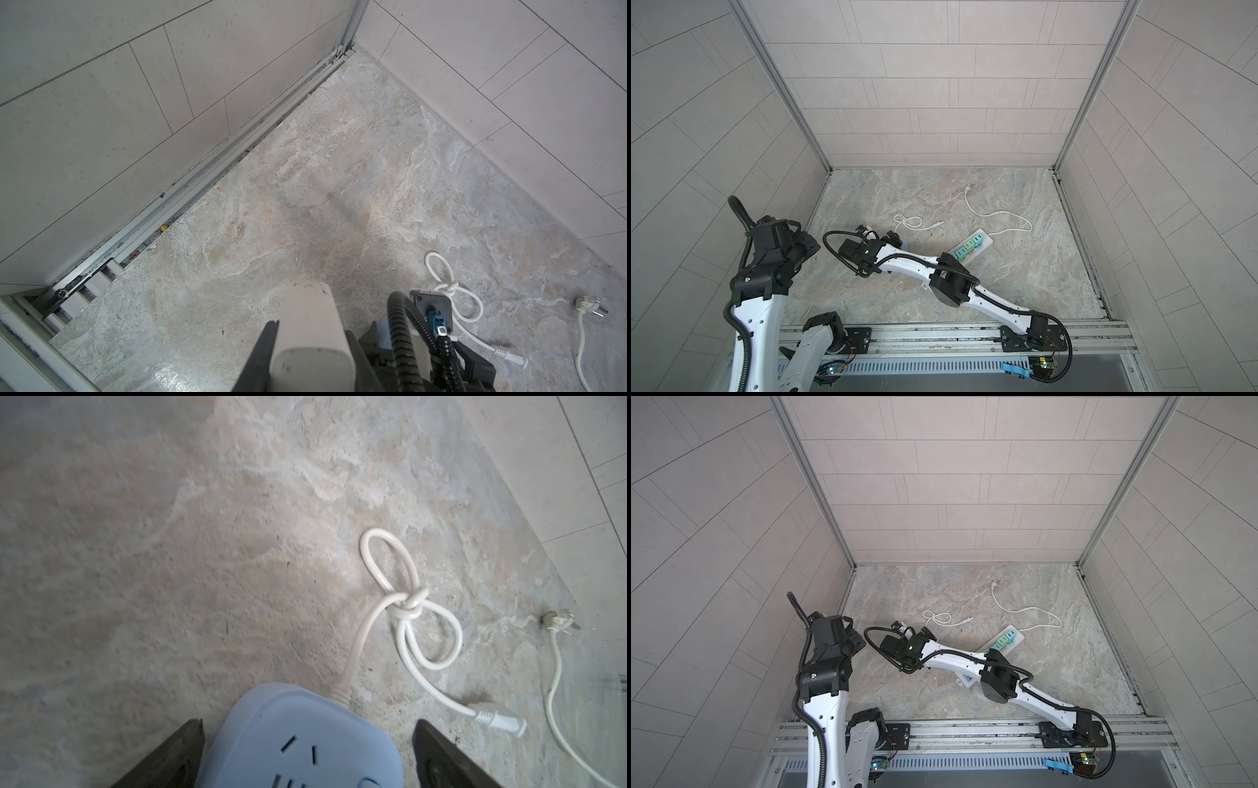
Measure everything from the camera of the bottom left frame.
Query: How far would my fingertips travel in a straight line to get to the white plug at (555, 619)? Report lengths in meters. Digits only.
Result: 0.433
